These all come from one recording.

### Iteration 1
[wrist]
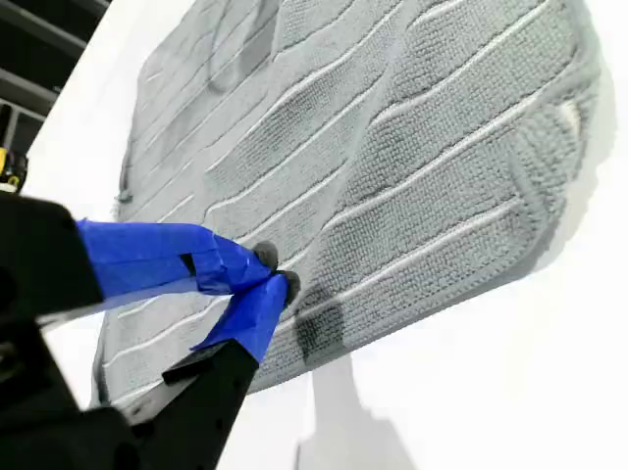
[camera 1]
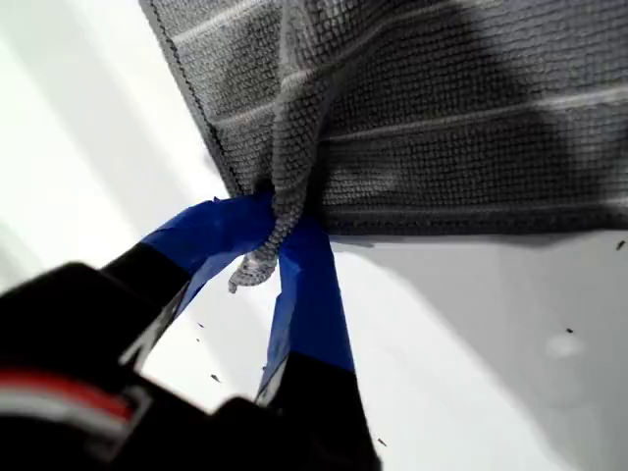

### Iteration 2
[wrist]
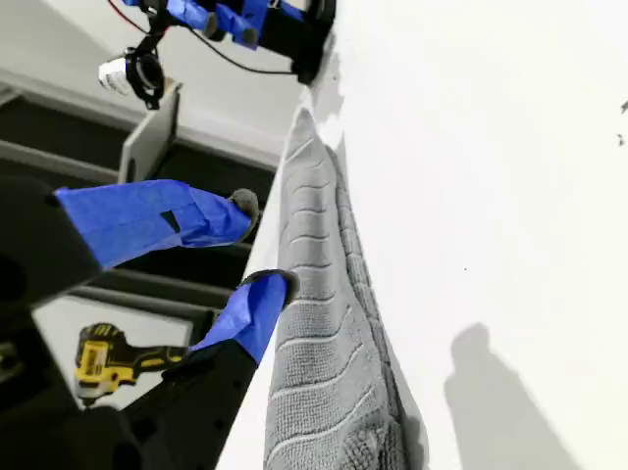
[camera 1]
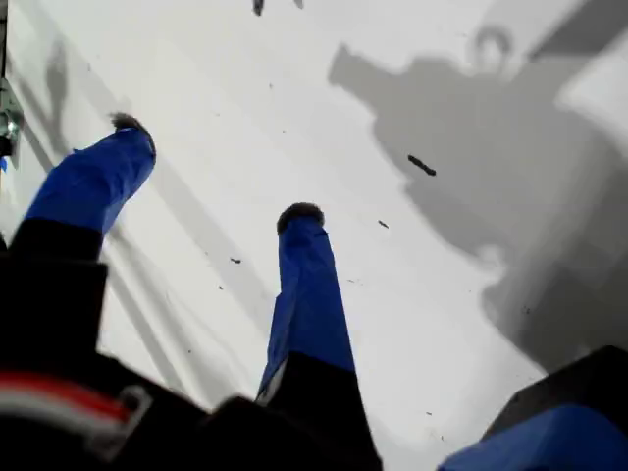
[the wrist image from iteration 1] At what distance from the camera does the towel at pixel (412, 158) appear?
13.7 cm
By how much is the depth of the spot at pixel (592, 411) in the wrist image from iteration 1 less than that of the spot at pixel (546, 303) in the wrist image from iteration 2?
2.7 cm
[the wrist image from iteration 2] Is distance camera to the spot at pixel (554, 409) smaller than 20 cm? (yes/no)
Yes
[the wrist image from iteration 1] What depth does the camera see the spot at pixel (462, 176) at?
12.6 cm
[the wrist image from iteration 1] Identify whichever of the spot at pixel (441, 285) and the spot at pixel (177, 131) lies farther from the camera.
The spot at pixel (177, 131)
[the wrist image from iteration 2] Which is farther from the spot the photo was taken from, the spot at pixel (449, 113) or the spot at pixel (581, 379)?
The spot at pixel (449, 113)
